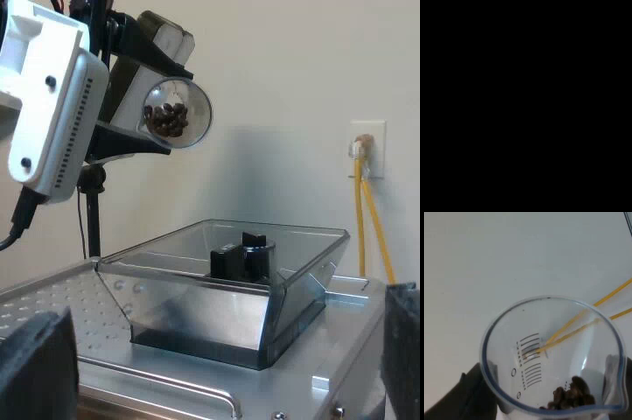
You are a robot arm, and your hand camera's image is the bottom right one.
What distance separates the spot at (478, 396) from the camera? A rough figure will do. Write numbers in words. Nine centimetres.
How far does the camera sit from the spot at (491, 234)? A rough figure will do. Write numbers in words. Seventy-six centimetres.
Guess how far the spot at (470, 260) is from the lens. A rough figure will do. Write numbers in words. Seventy-four centimetres.
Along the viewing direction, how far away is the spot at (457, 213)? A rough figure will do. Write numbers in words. Seventy-four centimetres.
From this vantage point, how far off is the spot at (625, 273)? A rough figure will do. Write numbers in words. Eighty-seven centimetres.
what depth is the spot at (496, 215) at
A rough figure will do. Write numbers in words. Seventy-six centimetres.
